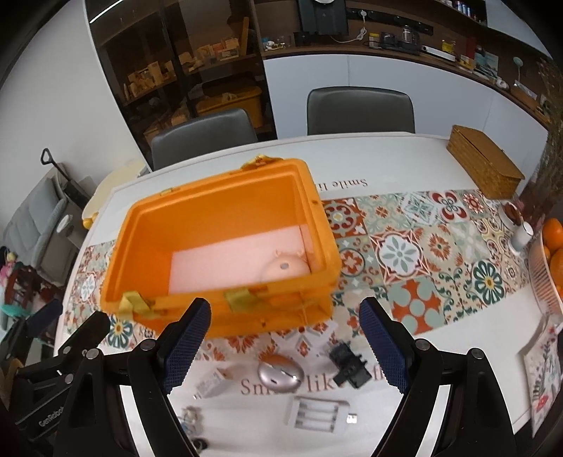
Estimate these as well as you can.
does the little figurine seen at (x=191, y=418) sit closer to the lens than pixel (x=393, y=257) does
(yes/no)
yes
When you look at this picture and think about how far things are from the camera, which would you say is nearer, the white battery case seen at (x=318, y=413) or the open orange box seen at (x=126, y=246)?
Looks like the white battery case.
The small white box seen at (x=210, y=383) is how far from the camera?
About 23.1 centimeters.
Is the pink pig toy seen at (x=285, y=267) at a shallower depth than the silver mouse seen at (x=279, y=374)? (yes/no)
no
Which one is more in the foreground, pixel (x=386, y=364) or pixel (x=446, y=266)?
It looks like pixel (x=386, y=364) is nearer.
